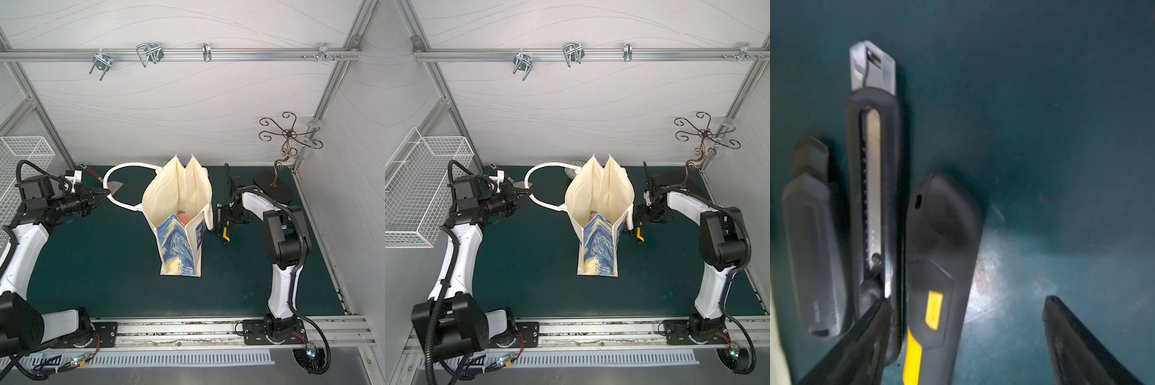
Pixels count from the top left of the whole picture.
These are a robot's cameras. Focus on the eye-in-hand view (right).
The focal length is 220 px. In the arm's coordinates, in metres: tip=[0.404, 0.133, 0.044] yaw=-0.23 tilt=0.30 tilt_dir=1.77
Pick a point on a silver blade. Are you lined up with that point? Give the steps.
Silver blade: pixel (873, 186)
Going straight down, the gripper lands at: (963, 304)
Gap right in the image ≈ -0.047 m
Gap up in the image ≈ 0.048 m
Image right, in the arm's axes = (cos(yaw), sin(yaw)) = (cos(-0.23), sin(-0.23)) = (0.974, -0.228)
Image up, in the arm's axes = (-sin(yaw), cos(yaw)) = (0.228, 0.974)
Move = gap right × image right + gap up × image up = -0.047 × (0.974, -0.228) + 0.048 × (0.228, 0.974) = (-0.035, 0.057) m
Goal = tip + move = (0.404, 0.133) + (-0.035, 0.057) = (0.369, 0.190) m
Length of the move = √((-0.035)² + 0.057²) = 0.067 m
Lined up (within 0.02 m)? 0.067 ≥ 0.02, so no
